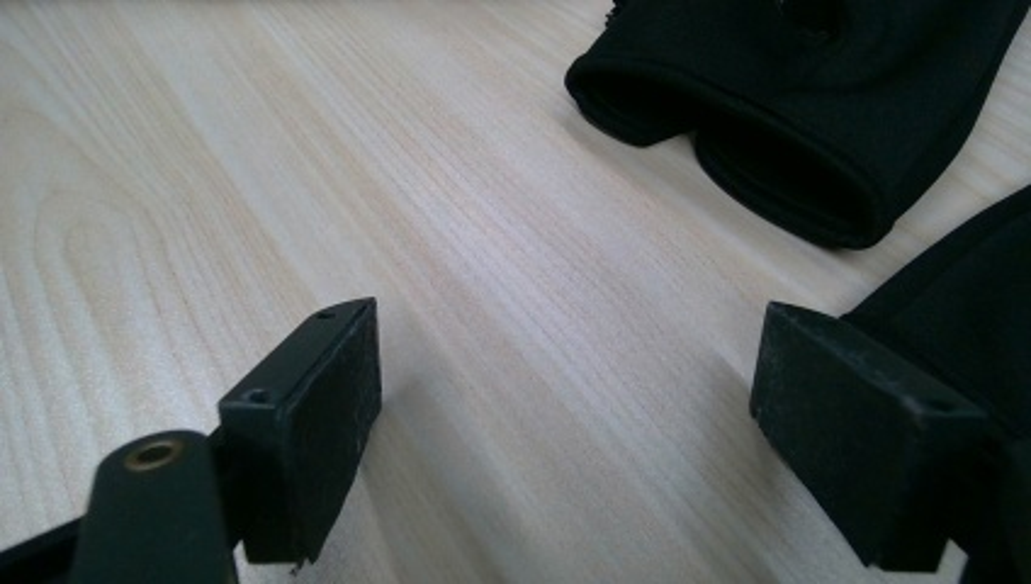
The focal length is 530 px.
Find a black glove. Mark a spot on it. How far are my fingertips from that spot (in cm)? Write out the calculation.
Where the fingertips would meet: pixel (556, 322), depth ≈ 11.2 cm
Black glove: pixel (827, 91), depth ≈ 12.3 cm
Forward = object depth - fingertip depth = 12.3 - 11.2 = 1.1 cm
Right of the fingertips ≈ 6.4 cm
Down from the fingertips ≈ -5.3 cm
Straight-line distance = √(forward² + right² + down²) = √(1.1² + 6.4² + (-5.3)²) = 8.4 cm
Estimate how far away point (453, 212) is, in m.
0.129
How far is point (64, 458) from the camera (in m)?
0.101
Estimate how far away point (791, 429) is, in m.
0.080
